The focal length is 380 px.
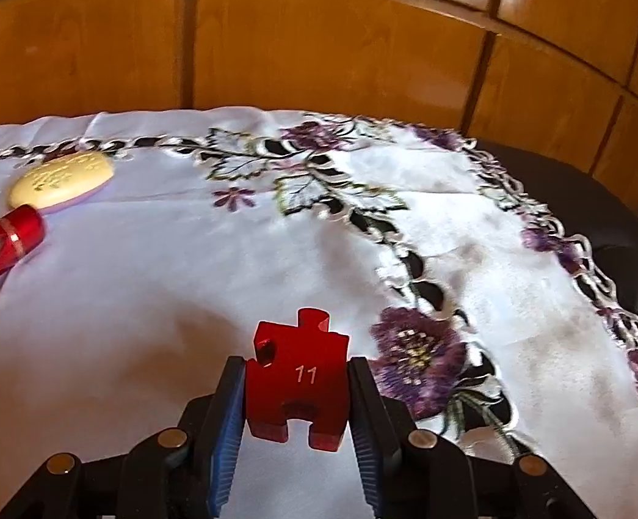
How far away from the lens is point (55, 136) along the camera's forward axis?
27.5 cm

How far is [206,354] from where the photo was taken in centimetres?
14.7

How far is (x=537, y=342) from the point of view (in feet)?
0.600

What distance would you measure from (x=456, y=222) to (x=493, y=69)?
34.2cm

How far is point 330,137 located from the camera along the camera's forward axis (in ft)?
1.104

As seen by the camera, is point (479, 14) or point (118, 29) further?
point (479, 14)

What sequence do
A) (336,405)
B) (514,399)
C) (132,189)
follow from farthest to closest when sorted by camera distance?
1. (132,189)
2. (514,399)
3. (336,405)

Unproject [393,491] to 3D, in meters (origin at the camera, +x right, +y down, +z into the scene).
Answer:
(0.017, 0.049, 0.068)

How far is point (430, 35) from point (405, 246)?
342 millimetres

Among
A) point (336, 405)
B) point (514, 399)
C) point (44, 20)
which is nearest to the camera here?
point (336, 405)

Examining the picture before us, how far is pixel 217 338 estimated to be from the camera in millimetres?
155

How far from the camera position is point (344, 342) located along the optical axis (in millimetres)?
121

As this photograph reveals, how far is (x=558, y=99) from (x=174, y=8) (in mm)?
589

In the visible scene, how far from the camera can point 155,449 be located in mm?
70

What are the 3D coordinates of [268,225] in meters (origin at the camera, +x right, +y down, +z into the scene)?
(-0.030, -0.020, 0.223)

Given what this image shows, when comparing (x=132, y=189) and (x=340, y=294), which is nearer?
(x=340, y=294)

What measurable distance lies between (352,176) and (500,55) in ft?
1.181

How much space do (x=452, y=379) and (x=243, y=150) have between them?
231 mm

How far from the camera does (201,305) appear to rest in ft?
0.549

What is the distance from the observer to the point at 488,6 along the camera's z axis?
1.262 feet

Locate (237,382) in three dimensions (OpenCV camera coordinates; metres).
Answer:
(-0.023, 0.035, 0.101)

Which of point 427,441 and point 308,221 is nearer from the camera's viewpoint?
point 427,441

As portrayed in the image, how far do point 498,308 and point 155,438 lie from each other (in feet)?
0.619
